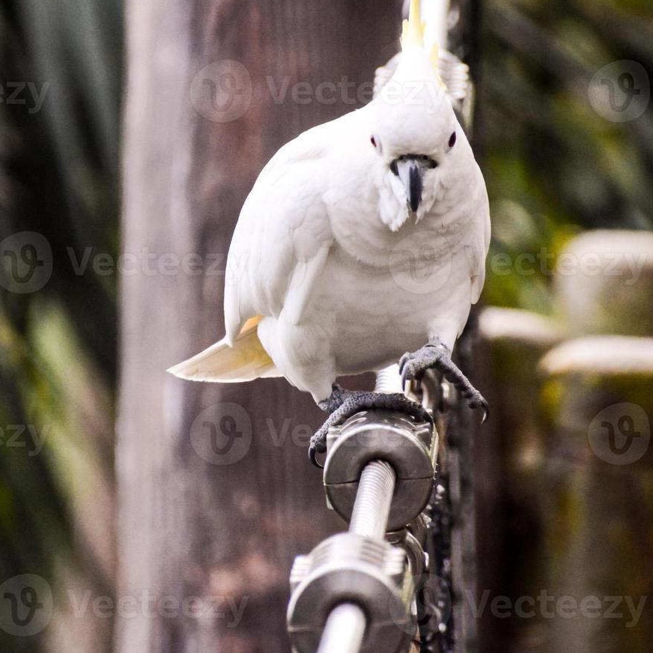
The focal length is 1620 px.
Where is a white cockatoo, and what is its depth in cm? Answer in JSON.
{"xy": [357, 248], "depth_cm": 122.1}
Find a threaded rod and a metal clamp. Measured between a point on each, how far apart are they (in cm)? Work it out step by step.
Threaded rod: at (373, 500), depth ≈ 95.5 cm
Metal clamp: at (387, 448), depth ≈ 100.0 cm
Difference across the image ≈ 2.8 cm
Depth difference = 100.0 − 95.5 = 4.5 cm
Distance = √(difference across the image² + depth difference²) = √(2.8² + 4.5²) = 5.3 cm
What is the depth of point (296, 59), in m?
1.549
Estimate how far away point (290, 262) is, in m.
1.252
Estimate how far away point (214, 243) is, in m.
1.549
